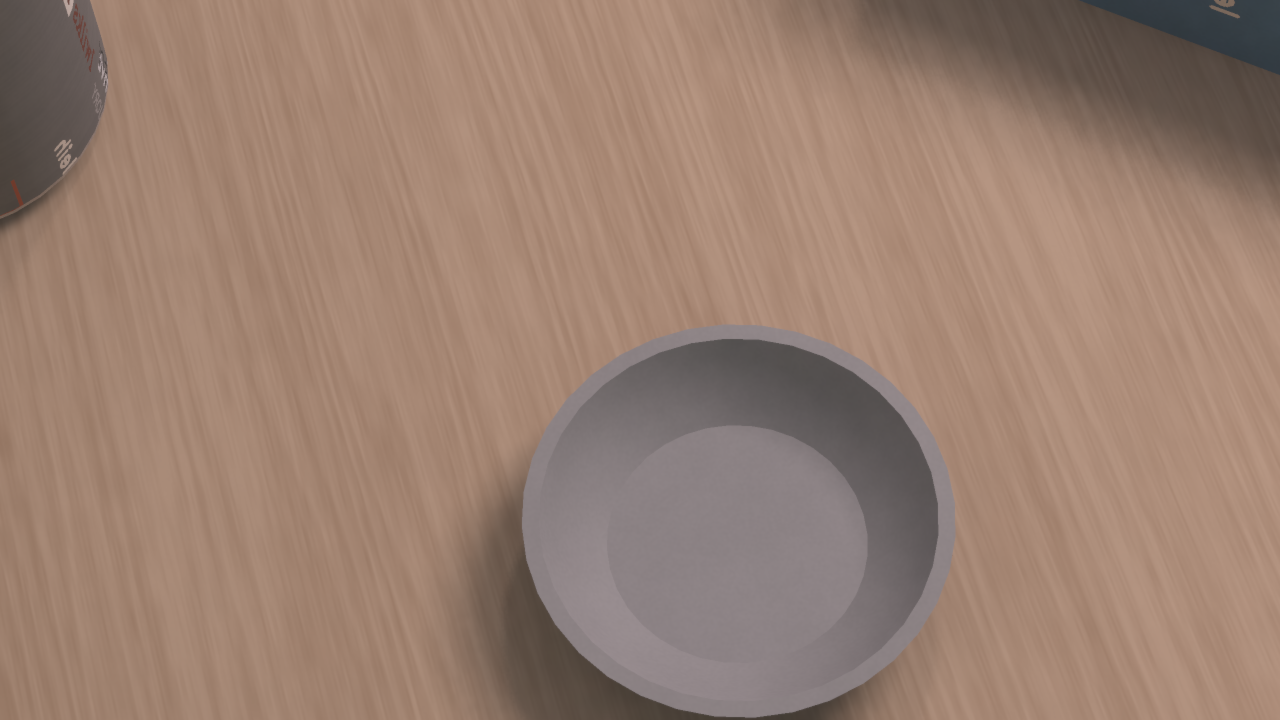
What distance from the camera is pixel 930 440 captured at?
513mm

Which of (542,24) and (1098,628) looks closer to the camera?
(1098,628)

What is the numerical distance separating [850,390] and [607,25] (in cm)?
10.1

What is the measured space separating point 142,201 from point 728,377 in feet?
0.400

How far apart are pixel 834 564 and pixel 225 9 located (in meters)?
0.172

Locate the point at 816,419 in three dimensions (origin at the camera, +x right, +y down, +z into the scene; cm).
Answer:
(3.2, 1.1, 52.5)

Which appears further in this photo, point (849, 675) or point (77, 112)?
point (77, 112)

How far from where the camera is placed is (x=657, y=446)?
0.525m

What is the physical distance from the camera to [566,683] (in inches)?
20.01

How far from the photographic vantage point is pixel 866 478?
0.520m

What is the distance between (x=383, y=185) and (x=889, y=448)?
0.115 m

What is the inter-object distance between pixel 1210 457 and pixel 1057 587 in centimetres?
4.0

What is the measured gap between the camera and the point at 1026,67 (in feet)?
1.868

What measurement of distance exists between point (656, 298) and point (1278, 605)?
12.8 cm

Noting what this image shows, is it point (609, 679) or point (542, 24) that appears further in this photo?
point (542, 24)

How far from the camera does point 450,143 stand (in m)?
0.562

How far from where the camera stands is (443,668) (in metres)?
0.510

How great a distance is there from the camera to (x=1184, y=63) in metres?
0.569

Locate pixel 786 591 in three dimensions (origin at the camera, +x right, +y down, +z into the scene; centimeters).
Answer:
(2.6, 4.1, 51.2)

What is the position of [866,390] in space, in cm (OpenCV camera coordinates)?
(4.1, 0.6, 51.9)

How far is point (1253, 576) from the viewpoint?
0.517 meters
